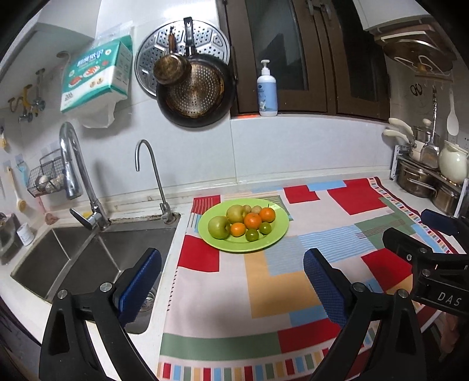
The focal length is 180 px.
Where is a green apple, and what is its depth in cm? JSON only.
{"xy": [219, 225], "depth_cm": 37.7}
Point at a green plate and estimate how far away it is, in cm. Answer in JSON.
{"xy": [233, 243], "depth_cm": 37.5}
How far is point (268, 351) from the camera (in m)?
0.17
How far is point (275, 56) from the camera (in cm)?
46.9
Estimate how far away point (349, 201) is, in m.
0.48
